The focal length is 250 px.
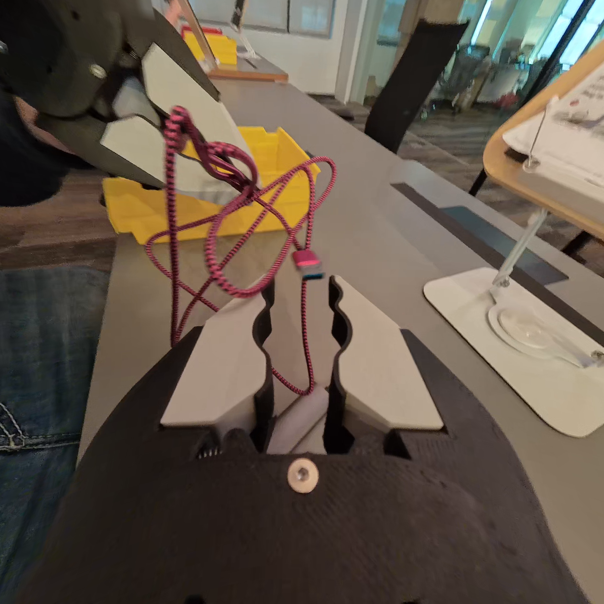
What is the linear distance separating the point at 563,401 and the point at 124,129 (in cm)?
45.5

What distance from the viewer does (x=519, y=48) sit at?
451.6 centimetres

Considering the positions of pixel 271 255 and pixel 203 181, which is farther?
pixel 271 255

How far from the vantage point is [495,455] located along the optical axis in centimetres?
5.7

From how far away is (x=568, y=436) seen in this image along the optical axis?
0.820 feet

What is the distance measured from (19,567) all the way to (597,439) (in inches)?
19.97

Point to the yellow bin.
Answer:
(287, 183)

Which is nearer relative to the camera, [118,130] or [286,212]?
[118,130]

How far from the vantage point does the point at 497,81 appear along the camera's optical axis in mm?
4778

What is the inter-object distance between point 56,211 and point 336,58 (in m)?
4.913

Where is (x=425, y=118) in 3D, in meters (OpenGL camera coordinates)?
(2.090, 3.100, -4.279)

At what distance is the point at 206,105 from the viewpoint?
0.157 m

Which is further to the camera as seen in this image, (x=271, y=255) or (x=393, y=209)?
(x=393, y=209)

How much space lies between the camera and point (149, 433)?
0.060 metres

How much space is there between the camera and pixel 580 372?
0.298m

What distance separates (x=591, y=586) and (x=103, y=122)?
447 millimetres

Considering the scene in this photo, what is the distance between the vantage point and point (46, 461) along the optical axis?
0.738ft

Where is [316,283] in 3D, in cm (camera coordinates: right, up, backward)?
(2.1, 2.6, -36.2)
